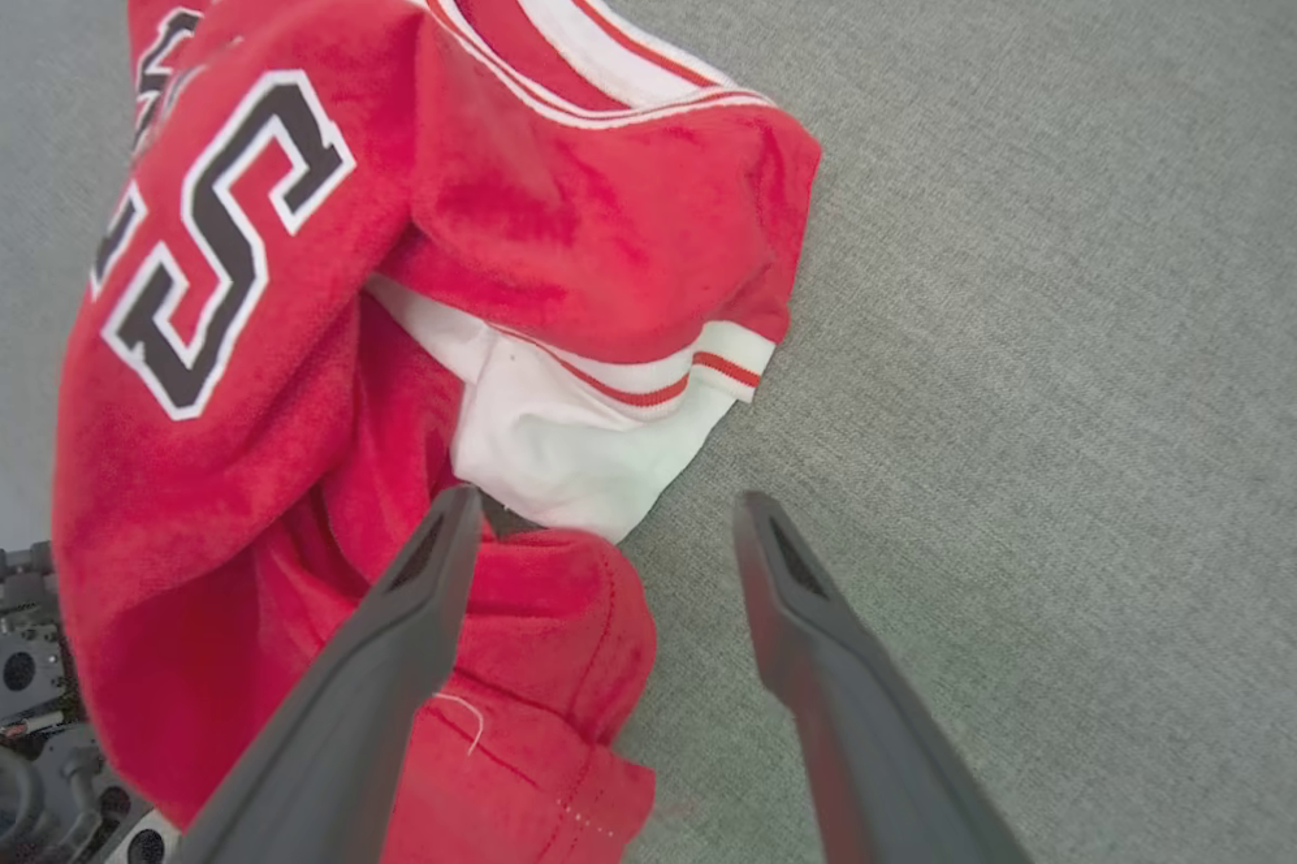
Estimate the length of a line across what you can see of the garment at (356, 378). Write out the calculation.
Real size ≈ 14.0 cm
Endpoints: (70, 338), (708, 429)
Apparent size = √((708 - 70)² + (429 - 338)²) = 644 px
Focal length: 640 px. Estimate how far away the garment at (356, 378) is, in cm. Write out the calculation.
Depth = focal length · real size / apparent size = 640 · 14.0 / 644 = 13.9 cm
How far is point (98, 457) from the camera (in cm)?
12.6
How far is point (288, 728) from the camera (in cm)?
6.5
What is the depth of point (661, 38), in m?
0.20
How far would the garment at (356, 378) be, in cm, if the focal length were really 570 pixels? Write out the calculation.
Depth = focal length · real size / apparent size = 570 · 14.0 / 644 = 12.4 cm
